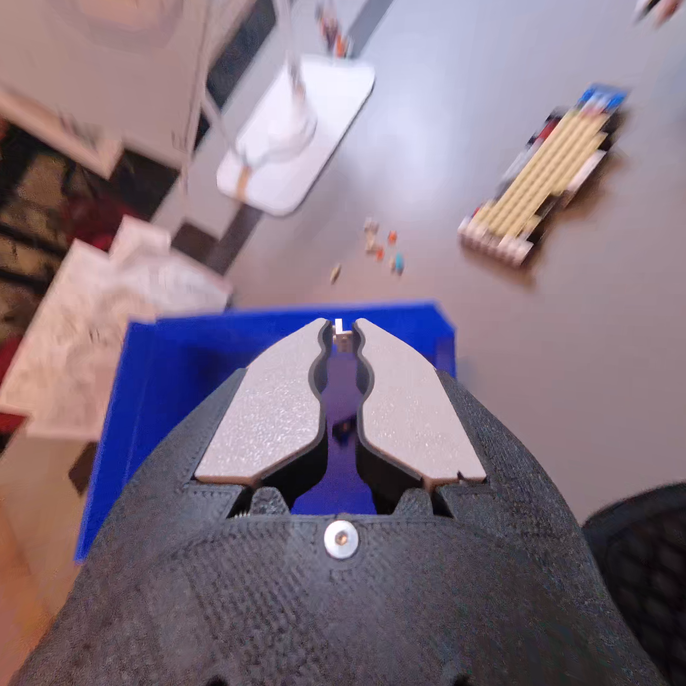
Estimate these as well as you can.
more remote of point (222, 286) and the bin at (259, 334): point (222, 286)
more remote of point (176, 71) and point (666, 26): point (666, 26)
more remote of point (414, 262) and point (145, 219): point (145, 219)
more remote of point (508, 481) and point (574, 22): point (574, 22)
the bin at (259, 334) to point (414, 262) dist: 17 cm
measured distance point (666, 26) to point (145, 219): 209 cm
